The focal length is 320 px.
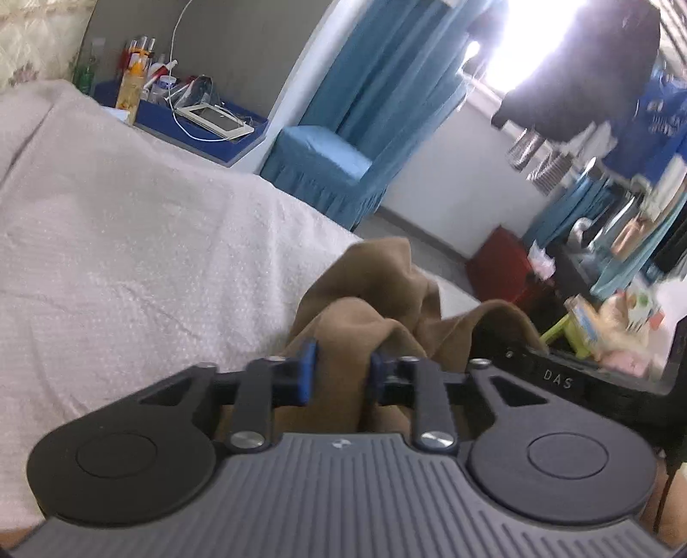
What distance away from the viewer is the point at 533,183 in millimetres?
1417

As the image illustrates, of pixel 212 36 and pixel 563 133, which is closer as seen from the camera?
pixel 212 36

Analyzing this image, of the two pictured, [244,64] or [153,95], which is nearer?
[153,95]

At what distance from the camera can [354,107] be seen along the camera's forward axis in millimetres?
1692

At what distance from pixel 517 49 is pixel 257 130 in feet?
4.45

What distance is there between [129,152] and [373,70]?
169.9cm

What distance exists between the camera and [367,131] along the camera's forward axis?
5.551 ft

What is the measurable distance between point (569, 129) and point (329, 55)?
107.6 cm

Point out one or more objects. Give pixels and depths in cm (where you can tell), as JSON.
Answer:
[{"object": "white bedspread", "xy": [129, 241], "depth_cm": 23.6}, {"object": "brown garment", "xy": [378, 283]}]

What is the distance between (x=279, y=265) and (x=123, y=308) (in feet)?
0.53

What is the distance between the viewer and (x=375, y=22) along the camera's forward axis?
1.39 m

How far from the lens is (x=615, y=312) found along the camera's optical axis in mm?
1367

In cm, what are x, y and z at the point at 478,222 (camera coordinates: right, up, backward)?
(95.4, 34.3, -216.0)

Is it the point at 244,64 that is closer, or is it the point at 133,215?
the point at 133,215

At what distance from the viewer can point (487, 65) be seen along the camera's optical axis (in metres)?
1.28

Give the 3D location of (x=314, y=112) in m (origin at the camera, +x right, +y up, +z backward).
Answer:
(-0.172, 0.882, -1.661)

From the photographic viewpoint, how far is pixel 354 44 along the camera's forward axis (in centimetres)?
145.2

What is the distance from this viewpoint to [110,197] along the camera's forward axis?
0.793 ft
